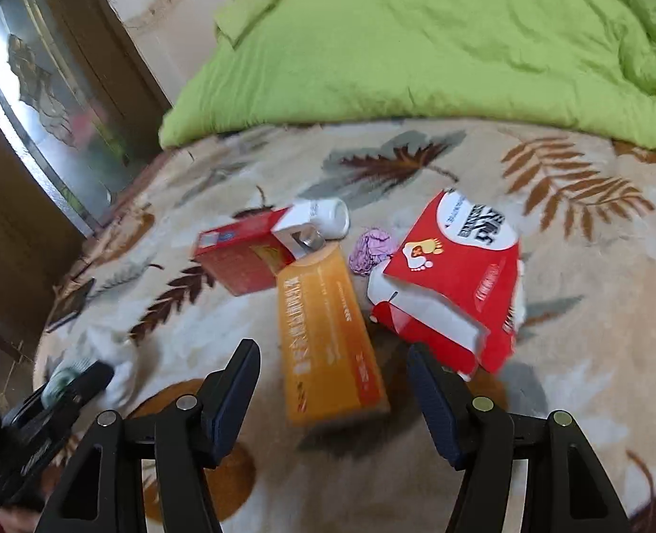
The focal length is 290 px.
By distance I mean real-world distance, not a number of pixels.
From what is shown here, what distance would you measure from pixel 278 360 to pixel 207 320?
79 millimetres

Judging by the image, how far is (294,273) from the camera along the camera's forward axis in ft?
0.573

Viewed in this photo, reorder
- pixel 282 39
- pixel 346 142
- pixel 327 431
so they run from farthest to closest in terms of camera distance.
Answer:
pixel 282 39 > pixel 346 142 > pixel 327 431

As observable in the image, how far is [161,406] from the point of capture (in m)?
0.170

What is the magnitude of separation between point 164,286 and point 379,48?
386mm

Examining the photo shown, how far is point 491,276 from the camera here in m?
0.128

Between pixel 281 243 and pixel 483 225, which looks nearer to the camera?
pixel 483 225

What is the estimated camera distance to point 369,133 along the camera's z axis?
0.319 m

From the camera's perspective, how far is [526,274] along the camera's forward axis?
0.470 feet

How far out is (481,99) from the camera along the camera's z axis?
0.812ft

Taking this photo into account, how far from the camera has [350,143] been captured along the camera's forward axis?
1.044 feet

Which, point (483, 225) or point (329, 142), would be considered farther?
point (329, 142)

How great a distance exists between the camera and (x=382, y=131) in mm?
312

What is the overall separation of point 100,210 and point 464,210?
1.072m

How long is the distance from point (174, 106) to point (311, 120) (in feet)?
1.399

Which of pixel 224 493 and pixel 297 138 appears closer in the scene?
pixel 224 493

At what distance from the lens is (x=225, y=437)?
2.82 inches

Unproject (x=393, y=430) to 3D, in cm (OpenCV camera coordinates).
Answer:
(3.1, 7.9, 12.1)

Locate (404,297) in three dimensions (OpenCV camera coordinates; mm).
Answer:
(40, 16, 148)

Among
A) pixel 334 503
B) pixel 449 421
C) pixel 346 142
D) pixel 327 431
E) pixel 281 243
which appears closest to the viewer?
pixel 449 421

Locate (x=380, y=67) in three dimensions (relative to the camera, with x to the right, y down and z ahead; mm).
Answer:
(66, -253, 304)

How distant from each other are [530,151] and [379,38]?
0.839 feet

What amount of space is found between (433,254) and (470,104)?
22.7cm
